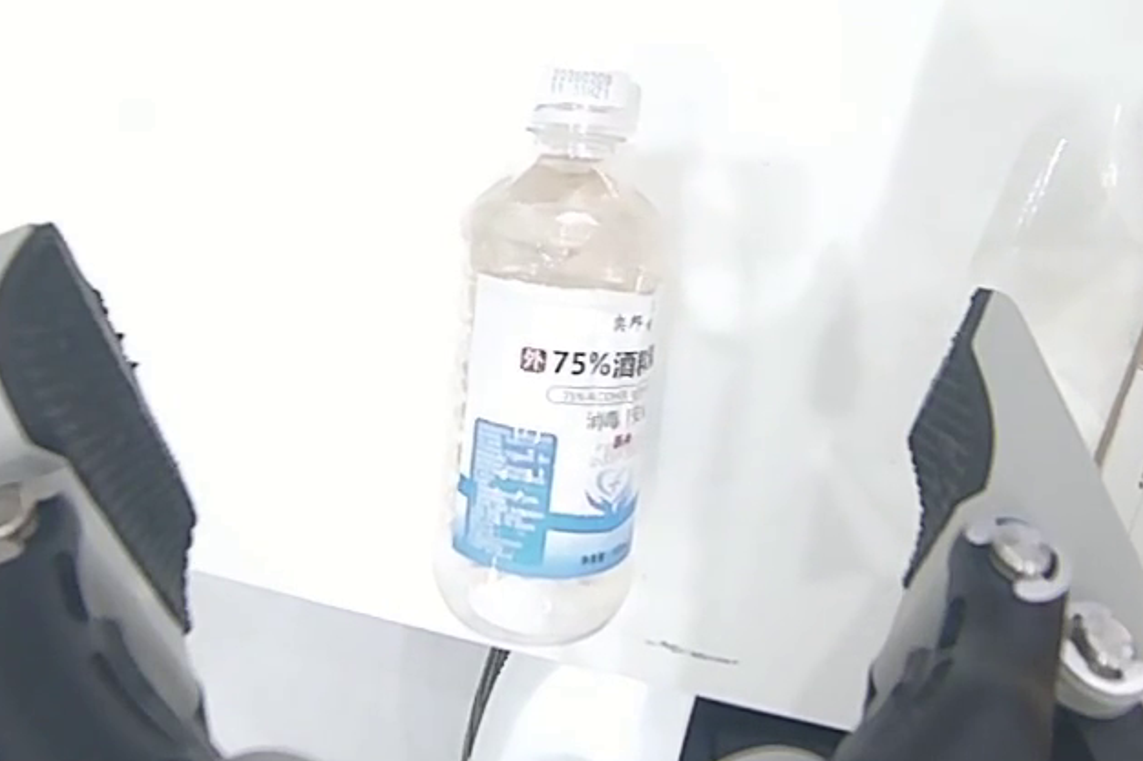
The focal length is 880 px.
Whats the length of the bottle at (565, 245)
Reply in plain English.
Probably 7.0 inches.
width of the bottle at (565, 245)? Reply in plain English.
Roughly 2.2 inches.
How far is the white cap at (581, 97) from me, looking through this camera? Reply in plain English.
The white cap at (581, 97) sits about 10.3 inches away.
